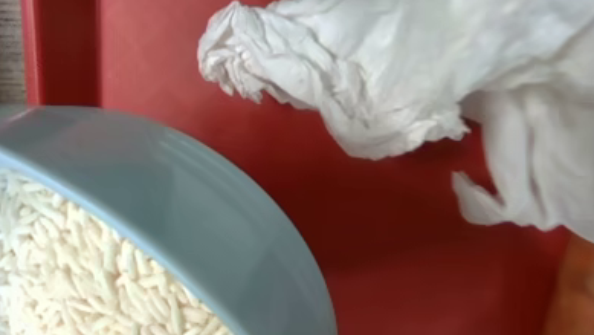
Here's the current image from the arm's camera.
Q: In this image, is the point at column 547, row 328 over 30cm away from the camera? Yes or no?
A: no
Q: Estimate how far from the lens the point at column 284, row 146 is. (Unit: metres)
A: 0.165m
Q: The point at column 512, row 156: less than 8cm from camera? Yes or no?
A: no
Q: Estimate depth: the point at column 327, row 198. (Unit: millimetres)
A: 167mm
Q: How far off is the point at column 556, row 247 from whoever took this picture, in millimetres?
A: 162mm
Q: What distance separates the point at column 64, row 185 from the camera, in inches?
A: 2.5in
